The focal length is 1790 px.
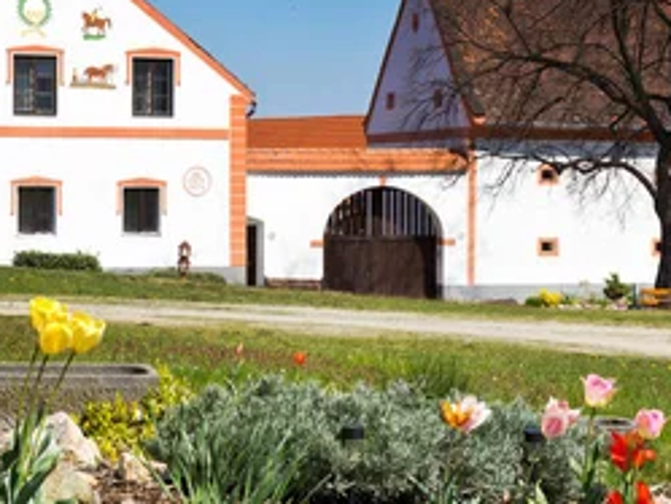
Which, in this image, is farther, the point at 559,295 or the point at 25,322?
the point at 559,295

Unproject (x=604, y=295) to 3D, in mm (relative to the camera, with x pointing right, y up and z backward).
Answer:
(6900, -1102, -46189)

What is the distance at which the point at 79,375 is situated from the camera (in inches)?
366

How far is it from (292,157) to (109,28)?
5.54 m

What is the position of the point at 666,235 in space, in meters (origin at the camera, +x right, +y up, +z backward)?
(7.08, 0.35, -38.57)

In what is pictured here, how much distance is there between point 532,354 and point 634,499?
12.0 metres

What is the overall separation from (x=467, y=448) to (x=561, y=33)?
3430 centimetres

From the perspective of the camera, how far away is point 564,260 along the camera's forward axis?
4714 centimetres

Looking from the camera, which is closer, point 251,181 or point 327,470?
point 327,470

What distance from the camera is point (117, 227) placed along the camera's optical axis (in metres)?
41.7

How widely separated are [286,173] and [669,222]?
9715mm

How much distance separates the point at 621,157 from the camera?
4023cm

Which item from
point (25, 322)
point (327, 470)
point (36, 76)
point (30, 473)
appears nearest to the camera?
point (30, 473)

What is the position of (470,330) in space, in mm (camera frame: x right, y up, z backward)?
(1694, -984, -22632)

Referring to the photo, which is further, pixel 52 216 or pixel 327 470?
pixel 52 216

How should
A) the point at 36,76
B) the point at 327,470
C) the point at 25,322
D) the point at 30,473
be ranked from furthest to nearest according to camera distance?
the point at 36,76, the point at 25,322, the point at 327,470, the point at 30,473

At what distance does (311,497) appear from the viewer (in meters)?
7.31

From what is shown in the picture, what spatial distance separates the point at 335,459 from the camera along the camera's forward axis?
724 cm

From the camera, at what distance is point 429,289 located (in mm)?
45642

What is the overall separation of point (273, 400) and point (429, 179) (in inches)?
1466

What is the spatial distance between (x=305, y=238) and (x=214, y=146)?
11.3ft

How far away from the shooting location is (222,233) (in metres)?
42.1

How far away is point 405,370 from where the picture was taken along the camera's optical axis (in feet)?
39.4
